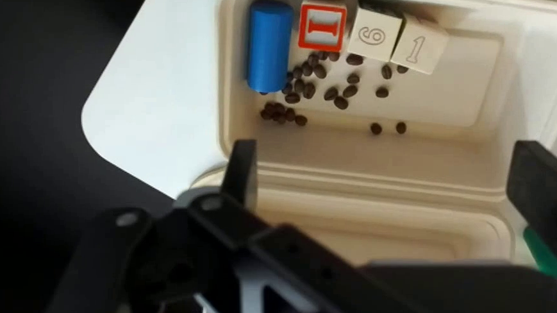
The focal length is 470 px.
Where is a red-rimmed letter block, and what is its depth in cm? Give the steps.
Pixel: (322, 25)
Edges: (319, 50), (324, 4)
Size in pixels = √((324 − 319)² + (50 − 4)²) = 46 px
Physical size ≈ 3.0 cm
Depth = focal length × physical size / size in pixels = 470 × 3.0 / 46 = 30.7 cm
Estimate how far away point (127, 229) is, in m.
0.103
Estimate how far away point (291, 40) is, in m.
0.344
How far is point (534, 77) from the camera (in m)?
0.327
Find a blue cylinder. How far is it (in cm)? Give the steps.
Pixel: (268, 46)
Edges: (262, 94), (273, 1)
Size in pixels = √((273 − 262)² + (94 − 1)²) = 94 px
Physical size ≈ 6.6 cm
Depth = focal length × physical size / size in pixels = 470 × 6.6 / 94 = 33.0 cm
